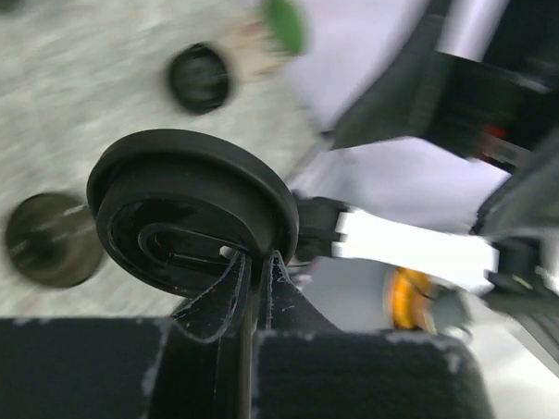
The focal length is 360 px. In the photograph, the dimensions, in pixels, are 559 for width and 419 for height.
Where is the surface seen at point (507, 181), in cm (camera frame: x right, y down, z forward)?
(8.4, -1.0, 13.3)

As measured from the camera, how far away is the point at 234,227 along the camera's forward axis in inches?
5.12

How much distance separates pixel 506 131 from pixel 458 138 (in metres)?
0.02

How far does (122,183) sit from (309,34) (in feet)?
2.09

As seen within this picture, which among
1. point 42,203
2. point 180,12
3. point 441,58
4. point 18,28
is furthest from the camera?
point 180,12

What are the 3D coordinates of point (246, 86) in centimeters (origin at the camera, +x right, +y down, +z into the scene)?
(-5.7, -21.1, 62.3)

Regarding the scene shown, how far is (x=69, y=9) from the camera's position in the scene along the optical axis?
1.425ft

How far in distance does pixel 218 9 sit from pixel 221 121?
0.631ft

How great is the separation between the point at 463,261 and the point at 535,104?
321 millimetres

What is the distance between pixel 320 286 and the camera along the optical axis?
69.7cm

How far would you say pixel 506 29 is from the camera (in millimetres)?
191

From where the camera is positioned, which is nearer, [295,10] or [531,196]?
[531,196]

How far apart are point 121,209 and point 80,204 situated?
249 millimetres

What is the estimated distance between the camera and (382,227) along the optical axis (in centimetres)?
49.5

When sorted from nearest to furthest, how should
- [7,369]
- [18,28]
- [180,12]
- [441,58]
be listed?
[7,369] → [441,58] → [18,28] → [180,12]

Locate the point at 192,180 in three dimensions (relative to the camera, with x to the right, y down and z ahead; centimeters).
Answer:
(-3.0, -1.0, 12.3)

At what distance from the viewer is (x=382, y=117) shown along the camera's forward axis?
197 mm

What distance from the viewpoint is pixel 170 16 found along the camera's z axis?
0.53m

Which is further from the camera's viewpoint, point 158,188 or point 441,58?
point 441,58

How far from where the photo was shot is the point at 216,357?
4.6cm

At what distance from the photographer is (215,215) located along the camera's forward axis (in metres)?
0.13

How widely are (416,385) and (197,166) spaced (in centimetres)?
10.8

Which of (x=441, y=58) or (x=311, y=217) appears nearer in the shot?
(x=441, y=58)
